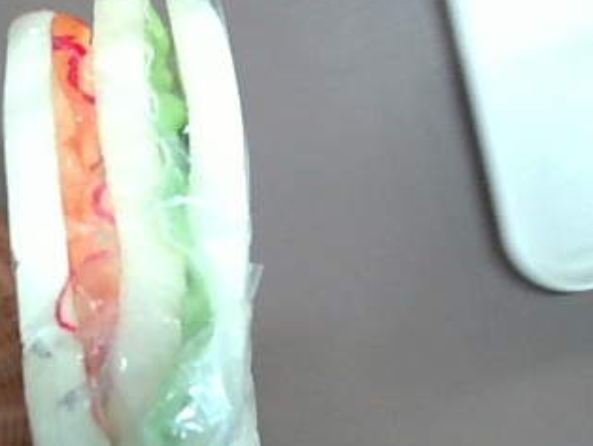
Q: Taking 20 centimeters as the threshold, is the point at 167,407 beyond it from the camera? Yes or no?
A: no
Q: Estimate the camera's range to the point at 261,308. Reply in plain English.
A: Close to 36.9 centimeters.
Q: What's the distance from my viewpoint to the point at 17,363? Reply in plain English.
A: Approximately 34.8 centimeters.
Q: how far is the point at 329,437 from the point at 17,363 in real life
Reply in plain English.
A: My estimate is 15.9 centimeters.
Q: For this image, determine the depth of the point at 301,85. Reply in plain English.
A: Around 36.2 centimeters.
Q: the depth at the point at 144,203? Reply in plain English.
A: Around 13.7 centimeters.
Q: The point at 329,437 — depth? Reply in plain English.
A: It's roughly 37.6 centimeters from the lens.
